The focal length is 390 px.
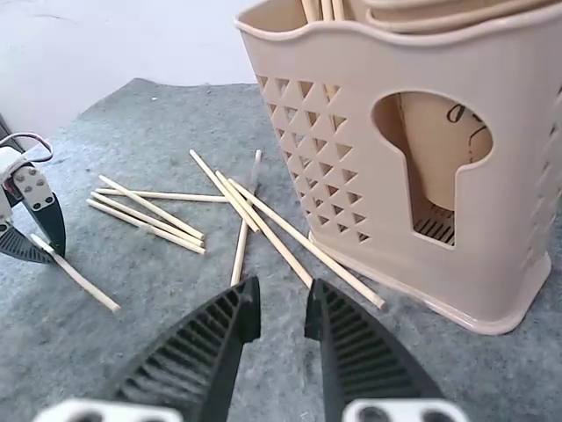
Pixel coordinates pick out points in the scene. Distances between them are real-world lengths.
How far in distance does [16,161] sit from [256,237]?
0.190 meters

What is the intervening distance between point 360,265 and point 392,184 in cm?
8.1

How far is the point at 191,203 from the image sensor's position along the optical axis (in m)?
0.364

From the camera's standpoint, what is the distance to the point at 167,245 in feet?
1.077

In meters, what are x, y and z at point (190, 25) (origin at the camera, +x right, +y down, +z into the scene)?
(-0.151, -0.282, 0.604)

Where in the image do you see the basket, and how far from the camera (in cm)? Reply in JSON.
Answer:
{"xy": [395, 177], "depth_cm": 18.3}

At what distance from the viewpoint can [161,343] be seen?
9.5 centimetres

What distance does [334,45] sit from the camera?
159 mm

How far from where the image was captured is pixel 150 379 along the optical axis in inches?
3.32

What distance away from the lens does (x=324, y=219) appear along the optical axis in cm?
25.6

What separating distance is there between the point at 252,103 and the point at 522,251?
0.409 metres

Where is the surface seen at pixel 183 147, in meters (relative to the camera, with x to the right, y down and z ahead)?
(-0.127, -0.077, 0.472)

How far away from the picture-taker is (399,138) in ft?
0.618

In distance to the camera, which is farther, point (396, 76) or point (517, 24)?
point (396, 76)

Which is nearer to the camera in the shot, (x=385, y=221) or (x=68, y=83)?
(x=385, y=221)

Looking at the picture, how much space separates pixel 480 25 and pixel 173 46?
2.045 feet

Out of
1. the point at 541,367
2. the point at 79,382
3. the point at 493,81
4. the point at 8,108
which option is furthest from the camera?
the point at 8,108

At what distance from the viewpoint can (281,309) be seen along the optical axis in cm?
25.1
